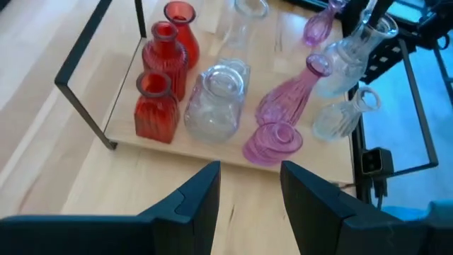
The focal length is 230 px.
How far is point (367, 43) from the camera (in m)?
0.29
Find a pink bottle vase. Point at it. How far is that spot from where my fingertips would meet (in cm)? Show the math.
Where the fingertips would meet: pixel (249, 170), depth ~ 11.0 cm
Pink bottle vase: pixel (318, 25), depth ~ 52.4 cm
Ahead = object depth - fingertip depth = 52.4 - 11.0 = 41.4 cm
Right of the fingertips ~ 19.8 cm
Down from the fingertips ~ -25.9 cm
Total distance = sqrt(ahead**2 + right**2 + down**2) = sqrt(41.4**2 + 19.8**2 + (-25.9)**2) = 52.7 cm
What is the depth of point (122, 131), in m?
0.33
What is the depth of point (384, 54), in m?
0.71
